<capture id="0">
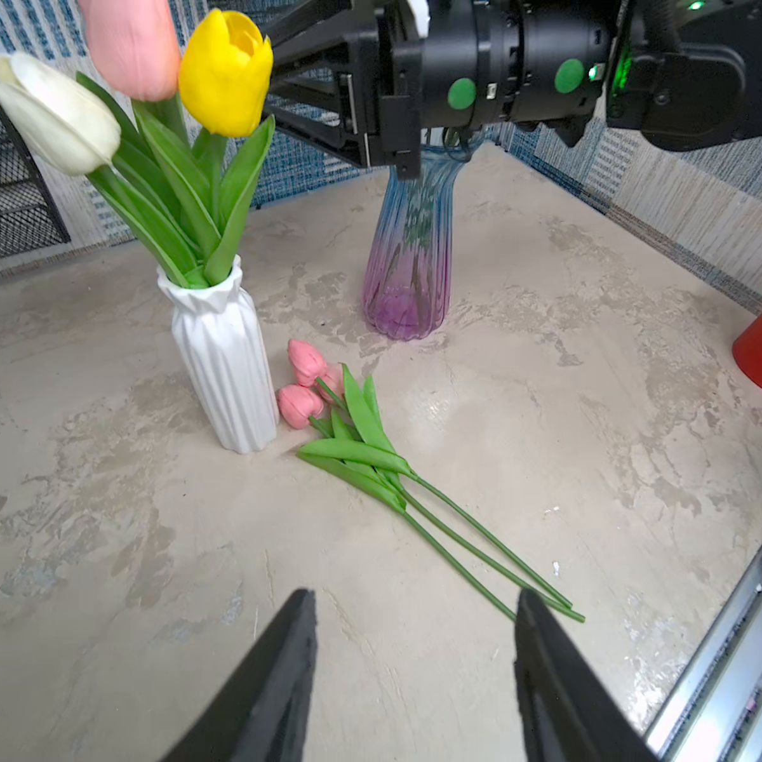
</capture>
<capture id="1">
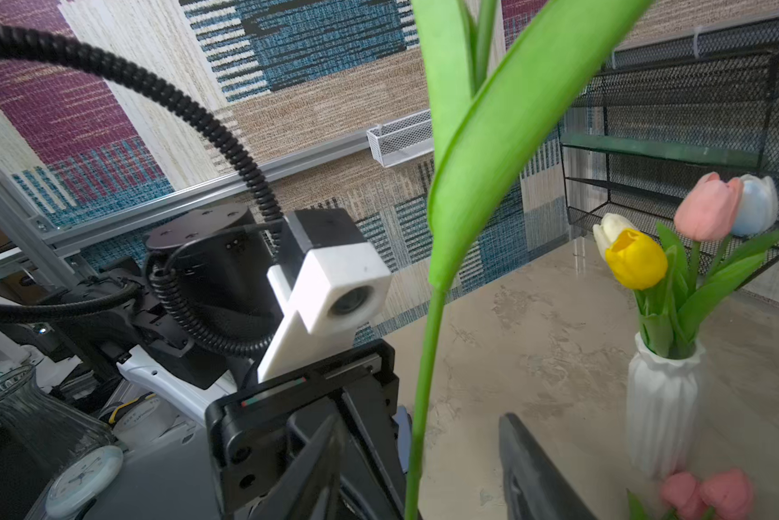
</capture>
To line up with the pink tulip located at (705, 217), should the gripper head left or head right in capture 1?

right

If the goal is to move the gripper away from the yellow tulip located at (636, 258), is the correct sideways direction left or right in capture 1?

left

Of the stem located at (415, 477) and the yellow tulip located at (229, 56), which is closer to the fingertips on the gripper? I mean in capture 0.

yellow tulip

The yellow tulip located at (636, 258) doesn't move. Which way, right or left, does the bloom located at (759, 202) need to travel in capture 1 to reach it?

left

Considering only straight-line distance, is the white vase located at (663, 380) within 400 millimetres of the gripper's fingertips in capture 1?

yep

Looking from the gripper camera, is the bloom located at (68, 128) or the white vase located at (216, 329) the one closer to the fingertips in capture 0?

bloom

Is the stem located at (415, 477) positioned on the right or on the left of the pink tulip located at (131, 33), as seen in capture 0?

right

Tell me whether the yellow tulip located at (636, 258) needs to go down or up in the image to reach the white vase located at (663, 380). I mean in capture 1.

down

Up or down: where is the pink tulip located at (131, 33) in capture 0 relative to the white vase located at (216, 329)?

up

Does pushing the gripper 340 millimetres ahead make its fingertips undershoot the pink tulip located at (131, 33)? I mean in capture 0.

nope

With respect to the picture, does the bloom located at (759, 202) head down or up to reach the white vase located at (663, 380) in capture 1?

down

